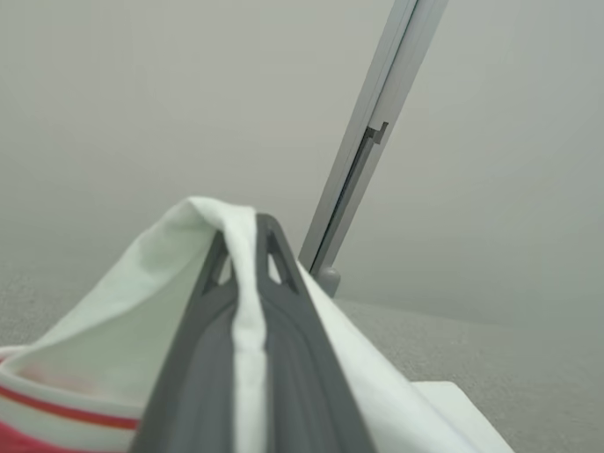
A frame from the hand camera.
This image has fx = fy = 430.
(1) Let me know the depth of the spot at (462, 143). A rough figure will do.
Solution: 68 centimeters
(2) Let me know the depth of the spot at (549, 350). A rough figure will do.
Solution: 48 centimeters
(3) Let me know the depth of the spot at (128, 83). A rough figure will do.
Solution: 54 centimeters
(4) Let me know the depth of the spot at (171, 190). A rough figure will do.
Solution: 63 centimeters
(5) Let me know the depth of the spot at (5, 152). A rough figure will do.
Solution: 56 centimeters
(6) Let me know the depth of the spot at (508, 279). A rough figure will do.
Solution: 82 centimeters
